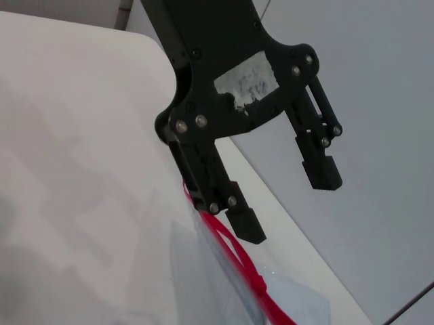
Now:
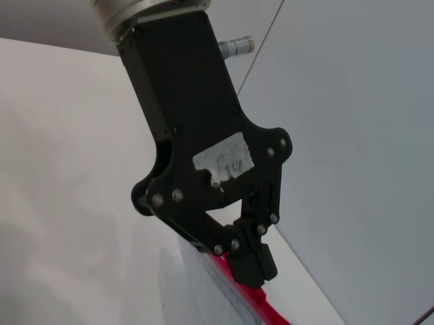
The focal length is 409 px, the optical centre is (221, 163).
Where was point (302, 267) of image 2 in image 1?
[303, 233]
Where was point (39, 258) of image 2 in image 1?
[40, 226]
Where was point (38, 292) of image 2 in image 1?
[40, 259]
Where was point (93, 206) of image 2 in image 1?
[92, 175]
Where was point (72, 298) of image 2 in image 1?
[75, 264]
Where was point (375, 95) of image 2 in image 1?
[377, 56]
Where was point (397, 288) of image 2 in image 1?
[399, 250]
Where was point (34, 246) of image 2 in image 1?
[34, 214]
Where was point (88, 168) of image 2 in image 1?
[85, 137]
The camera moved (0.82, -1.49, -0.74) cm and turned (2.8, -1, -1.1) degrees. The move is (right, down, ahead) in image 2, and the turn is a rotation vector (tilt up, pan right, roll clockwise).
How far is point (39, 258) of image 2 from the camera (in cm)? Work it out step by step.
In image 1: (40, 226)
Lens distortion: small
With the camera's turn undone = (40, 226) rotated by (-2.8, 1, 1.1) degrees = (46, 243)
Disparity in y = 243 − 258 = -15 px
Pixels from centre = 243 − 163 = 80 px
Depth = (focal length × move down − pixels from centre × move ahead) / disparity = (409 × (-1.49) − 80 × (-0.74)) / (-15) = (-609.41 − (-59.2)) / (-15) = -550.21 / (-15) = 36.7 cm
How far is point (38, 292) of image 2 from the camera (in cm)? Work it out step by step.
In image 1: (40, 259)
Lens distortion: small
With the camera's turn undone = (40, 259) rotated by (-2.8, 1, 1.1) degrees = (44, 276)
Disparity in y = 276 − 292 = -16 px
Pixels from centre = 276 − 163 = 113 px
Depth = (focal length × move down − pixels from centre × move ahead) / disparity = (409 × (-1.49) − 113 × (-0.74)) / (-16) = (-609.41 − (-83.62)) / (-16) = -525.79 / (-16) = 32.9 cm
